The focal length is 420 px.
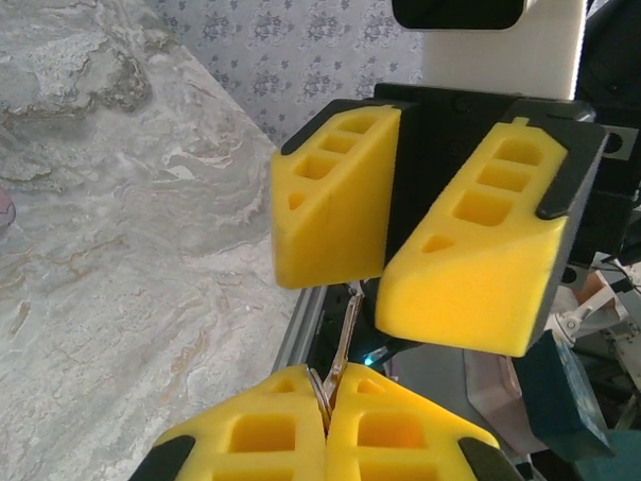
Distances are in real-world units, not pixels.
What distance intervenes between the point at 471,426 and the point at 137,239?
1.210 feet

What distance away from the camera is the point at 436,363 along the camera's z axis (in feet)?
2.362

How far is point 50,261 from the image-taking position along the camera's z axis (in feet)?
1.009

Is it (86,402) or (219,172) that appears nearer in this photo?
(86,402)

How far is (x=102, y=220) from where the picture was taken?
14.23 inches

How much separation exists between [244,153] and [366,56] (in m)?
0.262

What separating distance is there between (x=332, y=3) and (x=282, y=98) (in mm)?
169

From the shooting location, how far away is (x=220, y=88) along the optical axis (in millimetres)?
650

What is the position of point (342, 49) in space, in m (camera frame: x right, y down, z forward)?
(0.035, -0.310, 0.672)

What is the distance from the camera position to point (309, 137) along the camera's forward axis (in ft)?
0.363

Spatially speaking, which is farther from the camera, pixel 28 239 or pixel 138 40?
pixel 138 40

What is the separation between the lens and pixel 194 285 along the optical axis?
0.405 metres

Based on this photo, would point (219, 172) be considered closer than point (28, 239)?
No

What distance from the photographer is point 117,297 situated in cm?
33.4

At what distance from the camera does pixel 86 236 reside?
34.2 centimetres

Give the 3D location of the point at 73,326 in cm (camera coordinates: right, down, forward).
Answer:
(-17.9, 6.2, 29.7)

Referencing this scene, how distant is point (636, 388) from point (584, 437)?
2.784m
